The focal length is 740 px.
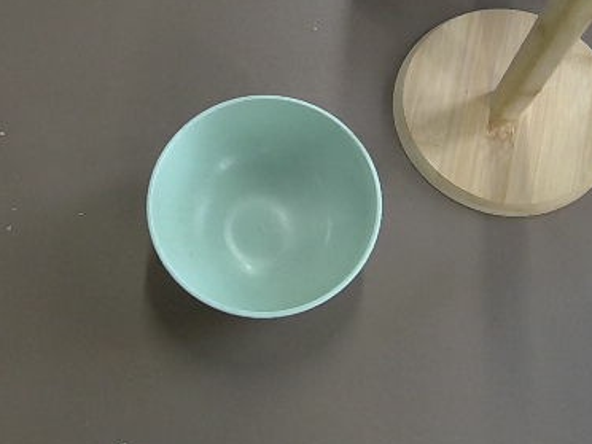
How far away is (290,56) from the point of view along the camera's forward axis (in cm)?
51.0

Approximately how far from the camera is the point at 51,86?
50.0 centimetres

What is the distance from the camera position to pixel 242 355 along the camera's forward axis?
1.477 ft

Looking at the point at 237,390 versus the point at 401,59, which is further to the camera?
the point at 401,59

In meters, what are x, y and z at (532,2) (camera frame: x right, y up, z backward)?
(0.170, 0.158, -0.527)

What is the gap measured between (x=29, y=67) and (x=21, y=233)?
0.120m

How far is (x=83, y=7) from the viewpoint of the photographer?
519mm

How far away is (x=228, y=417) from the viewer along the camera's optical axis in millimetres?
440

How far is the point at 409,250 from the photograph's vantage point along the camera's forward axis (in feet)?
1.547

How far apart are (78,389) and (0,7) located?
0.910 ft

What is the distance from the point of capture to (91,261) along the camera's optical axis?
0.465 m

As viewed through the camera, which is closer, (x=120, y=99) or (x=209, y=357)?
(x=209, y=357)

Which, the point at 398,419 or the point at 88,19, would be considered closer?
the point at 398,419

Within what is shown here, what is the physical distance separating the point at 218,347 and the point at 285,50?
21.0 centimetres

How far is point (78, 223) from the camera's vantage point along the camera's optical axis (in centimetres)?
47.2

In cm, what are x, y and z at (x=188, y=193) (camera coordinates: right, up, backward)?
(-6.5, 1.8, -44.6)

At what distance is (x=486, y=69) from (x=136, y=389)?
0.307 metres

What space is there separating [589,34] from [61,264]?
1.295 ft

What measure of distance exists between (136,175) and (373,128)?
162 mm

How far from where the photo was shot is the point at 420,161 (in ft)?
1.580

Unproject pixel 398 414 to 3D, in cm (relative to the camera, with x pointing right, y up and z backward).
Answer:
(6.0, -11.3, -44.2)
